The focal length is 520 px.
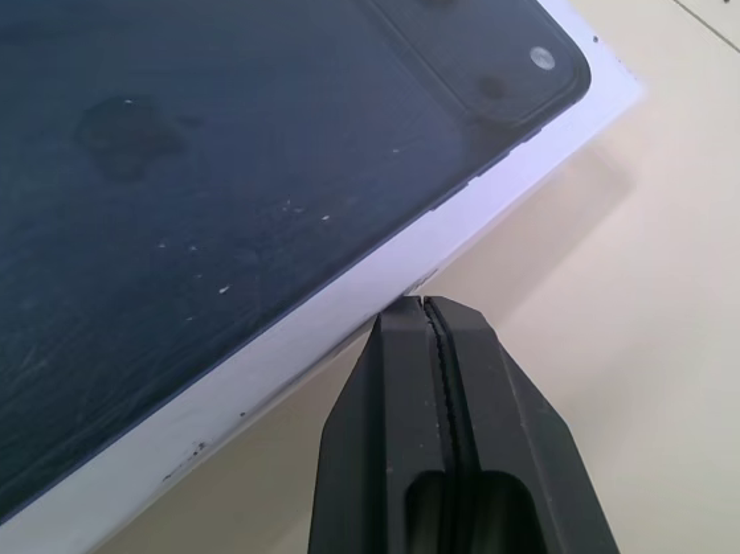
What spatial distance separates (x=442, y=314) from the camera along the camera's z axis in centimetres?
8.5

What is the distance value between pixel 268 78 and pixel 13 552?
8.5cm

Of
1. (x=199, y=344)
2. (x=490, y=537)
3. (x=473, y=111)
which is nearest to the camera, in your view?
(x=490, y=537)

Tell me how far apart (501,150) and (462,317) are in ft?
0.143

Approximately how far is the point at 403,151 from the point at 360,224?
19mm

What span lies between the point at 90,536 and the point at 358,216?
0.207ft

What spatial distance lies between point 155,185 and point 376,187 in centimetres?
3.9

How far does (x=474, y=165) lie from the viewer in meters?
0.106

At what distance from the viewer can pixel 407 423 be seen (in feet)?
0.206

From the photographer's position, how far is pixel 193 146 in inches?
3.61

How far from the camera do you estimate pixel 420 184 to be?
0.101 m

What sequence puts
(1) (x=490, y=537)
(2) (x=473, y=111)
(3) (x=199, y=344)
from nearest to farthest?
(1) (x=490, y=537)
(3) (x=199, y=344)
(2) (x=473, y=111)

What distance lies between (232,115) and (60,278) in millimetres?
40

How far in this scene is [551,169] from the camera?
11.2 centimetres

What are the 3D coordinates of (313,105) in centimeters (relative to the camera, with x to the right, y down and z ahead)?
(-1.1, -3.3, 10.1)

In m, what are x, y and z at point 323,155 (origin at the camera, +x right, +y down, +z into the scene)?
(-0.009, -0.023, 0.097)

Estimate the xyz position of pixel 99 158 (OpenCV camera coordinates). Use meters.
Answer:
(-0.045, -0.020, 0.087)

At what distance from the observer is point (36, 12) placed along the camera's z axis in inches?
3.71

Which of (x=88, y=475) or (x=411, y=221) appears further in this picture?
(x=411, y=221)

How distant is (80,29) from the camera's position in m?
0.095

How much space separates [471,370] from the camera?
2.78 inches

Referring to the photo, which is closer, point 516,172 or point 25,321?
point 25,321
